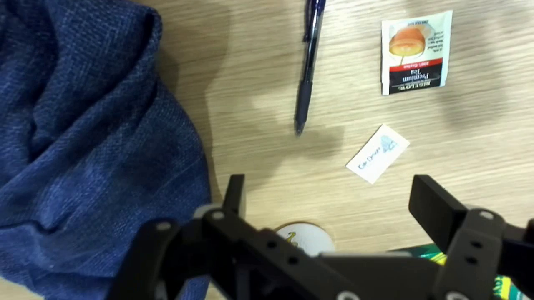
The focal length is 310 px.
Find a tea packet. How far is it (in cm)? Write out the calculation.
Pixel: (416, 36)
Edge pixels: (417, 17), (417, 88)
Apparent size = 88 - 17 = 71 px
Actual size ≈ 6.0 cm
Depth = focal length × actual size / apparent size = 310 × 6.0 / 71 = 26.2 cm
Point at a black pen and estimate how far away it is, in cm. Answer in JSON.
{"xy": [316, 21], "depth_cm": 24.6}
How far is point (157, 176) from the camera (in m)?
0.283
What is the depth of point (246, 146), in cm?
30.2
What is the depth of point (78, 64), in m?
0.185
